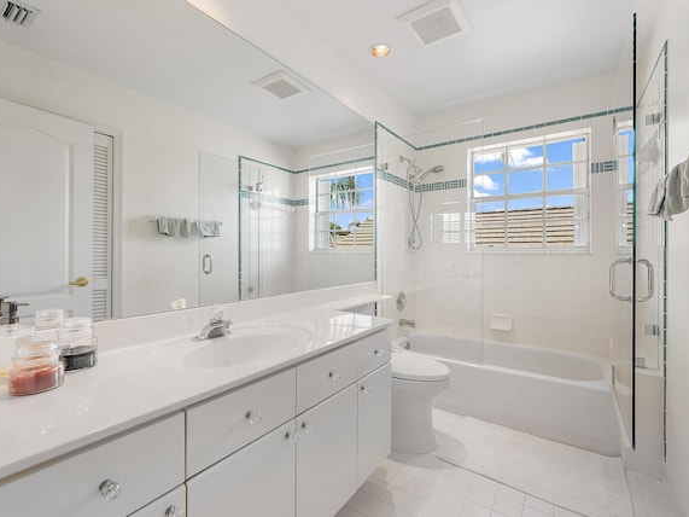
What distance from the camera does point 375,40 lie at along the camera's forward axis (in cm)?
216

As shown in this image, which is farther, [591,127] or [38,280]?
[591,127]

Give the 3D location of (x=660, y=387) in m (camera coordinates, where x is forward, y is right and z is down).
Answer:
(1.53, 1.49, 0.60)

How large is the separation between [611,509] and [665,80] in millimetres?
2013

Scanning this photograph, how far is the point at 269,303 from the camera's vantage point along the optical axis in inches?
69.9

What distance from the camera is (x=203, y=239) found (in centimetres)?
147

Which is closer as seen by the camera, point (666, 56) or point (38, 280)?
point (38, 280)

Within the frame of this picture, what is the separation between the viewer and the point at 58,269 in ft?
3.43

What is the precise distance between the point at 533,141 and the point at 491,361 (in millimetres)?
1914

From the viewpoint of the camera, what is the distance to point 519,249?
112 inches

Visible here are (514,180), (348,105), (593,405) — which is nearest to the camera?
(593,405)

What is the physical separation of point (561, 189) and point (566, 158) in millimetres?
256

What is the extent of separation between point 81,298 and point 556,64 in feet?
10.5

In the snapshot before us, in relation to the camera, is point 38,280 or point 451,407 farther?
point 451,407

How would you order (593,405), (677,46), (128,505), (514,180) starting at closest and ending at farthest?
(128,505)
(677,46)
(593,405)
(514,180)

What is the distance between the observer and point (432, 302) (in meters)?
2.94

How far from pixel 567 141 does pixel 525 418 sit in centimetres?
220

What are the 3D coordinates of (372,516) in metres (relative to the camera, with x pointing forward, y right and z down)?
(1.49, 0.13, 1.16)

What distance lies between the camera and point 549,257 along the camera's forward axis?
8.94 feet

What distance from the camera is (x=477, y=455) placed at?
1.93 metres

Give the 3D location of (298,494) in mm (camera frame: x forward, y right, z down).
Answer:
(1116, -154, 796)

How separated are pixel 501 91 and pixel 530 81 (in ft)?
0.73

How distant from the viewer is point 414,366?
2024mm
